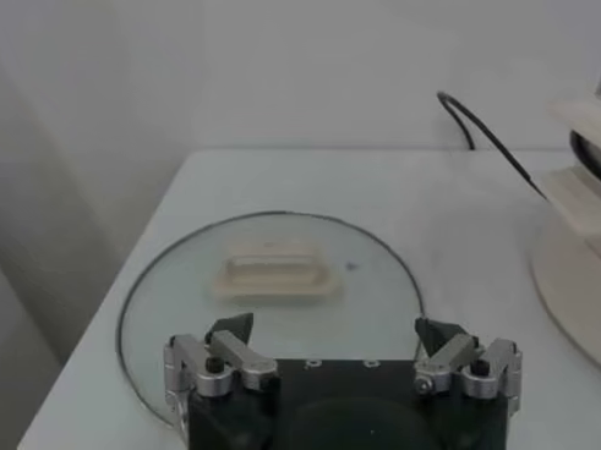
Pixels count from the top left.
Is pixel column 200, row 253 or pixel column 594, row 70 the nearer one? Reply in plain English.
=> pixel column 200, row 253
How far is pixel column 104, row 416 from where the picture was taken? Reply in plain English.
=> The camera is 30.4 centimeters from pixel column 104, row 416.
What is the distance between the camera and pixel column 426, row 143? Reply in plain English.
=> The depth is 63.2 centimeters.
how far is it pixel column 201, row 261 to pixel column 104, row 416
Reply in plain English.
=> I'd say 16.9 centimeters.
